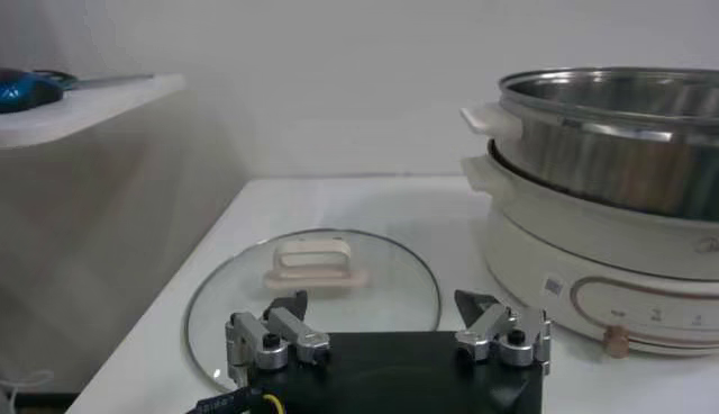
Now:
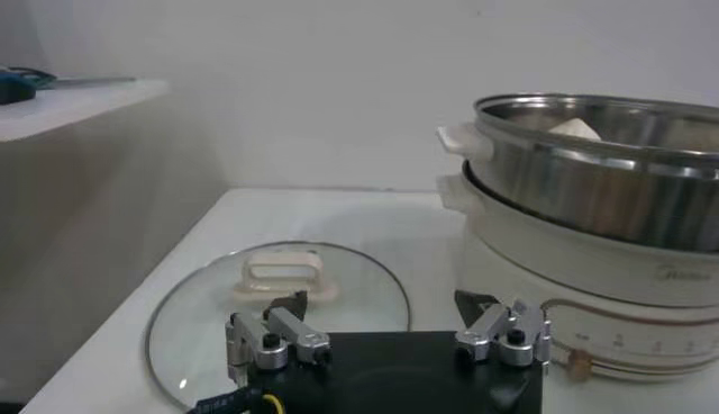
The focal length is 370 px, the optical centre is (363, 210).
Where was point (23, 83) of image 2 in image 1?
[50, 85]
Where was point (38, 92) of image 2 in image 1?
[65, 93]
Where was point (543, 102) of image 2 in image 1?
[569, 78]
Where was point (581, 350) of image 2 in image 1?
[617, 327]
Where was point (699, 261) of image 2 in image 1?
out of view
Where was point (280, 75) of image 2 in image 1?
[295, 64]
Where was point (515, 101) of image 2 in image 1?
[540, 78]
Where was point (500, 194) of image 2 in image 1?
[529, 172]
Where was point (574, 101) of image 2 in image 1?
[602, 75]
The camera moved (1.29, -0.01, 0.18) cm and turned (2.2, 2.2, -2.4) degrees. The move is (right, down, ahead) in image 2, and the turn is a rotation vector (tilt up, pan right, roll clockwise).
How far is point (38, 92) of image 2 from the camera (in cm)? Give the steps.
In image 1: (65, 93)
Lens distortion: small
With the camera's turn undone = (65, 93) rotated by (-2.2, -2.2, 2.4) degrees = (50, 92)
Parallax in x = 50 - 38 = 12 px
Pixels from centre = 50 - 363 = -313 px
Depth = (focal length · move right - pixels from centre · move ahead) / parallax = (370 · 1.29 - (-313) · 0.18) / 12 = (477.3 - (-56.34)) / 12 = 533.64 / 12 = 44.5 cm
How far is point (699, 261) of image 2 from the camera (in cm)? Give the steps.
In image 1: out of view, so can't triangulate
Depth by eye ≈ 26.7 cm
